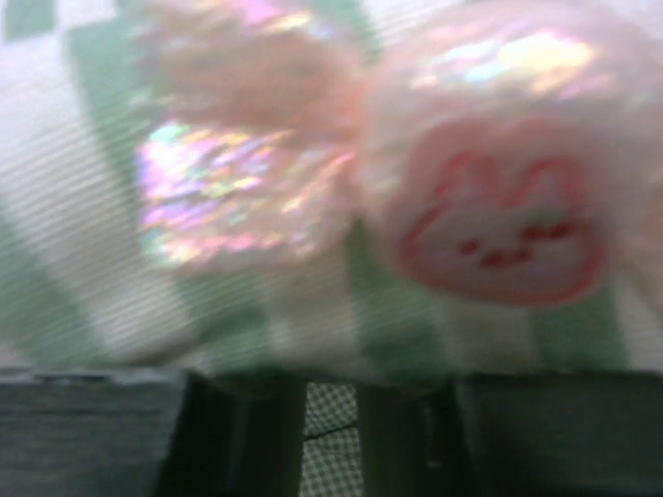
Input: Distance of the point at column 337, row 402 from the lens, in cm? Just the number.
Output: 28.2
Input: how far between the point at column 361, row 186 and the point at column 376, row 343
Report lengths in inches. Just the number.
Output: 0.7
